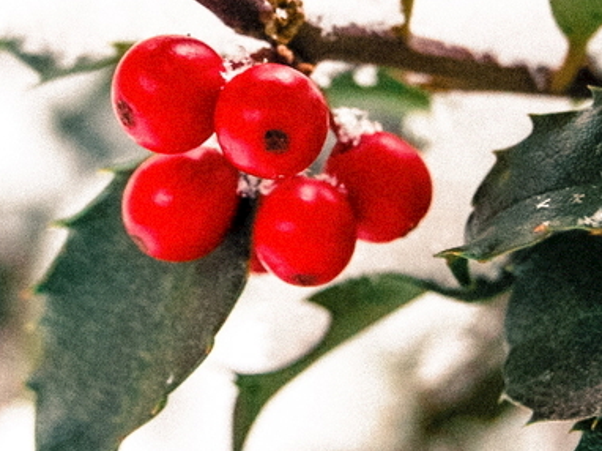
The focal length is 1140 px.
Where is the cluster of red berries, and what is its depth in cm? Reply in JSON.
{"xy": [263, 149], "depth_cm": 8.6}
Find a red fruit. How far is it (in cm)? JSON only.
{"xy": [167, 93], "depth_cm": 8.8}
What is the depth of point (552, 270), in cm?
9.0
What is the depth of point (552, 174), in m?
0.09
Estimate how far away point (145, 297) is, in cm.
9.9
